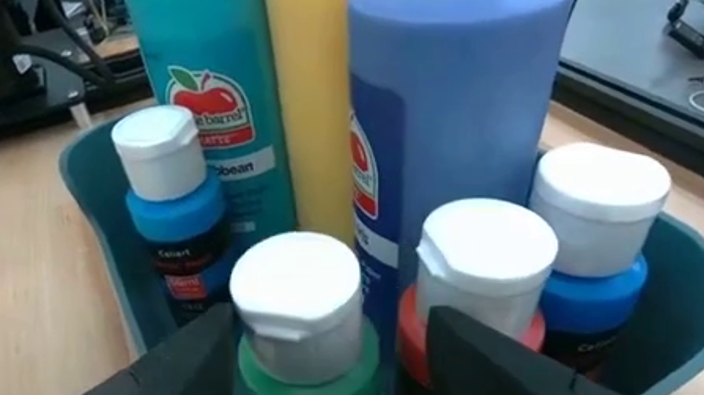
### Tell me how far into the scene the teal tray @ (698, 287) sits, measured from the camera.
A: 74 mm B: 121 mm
B: 121 mm

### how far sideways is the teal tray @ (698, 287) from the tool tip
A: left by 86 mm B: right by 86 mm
B: right by 86 mm

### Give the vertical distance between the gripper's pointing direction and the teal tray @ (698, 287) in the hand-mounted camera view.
up by 10 mm

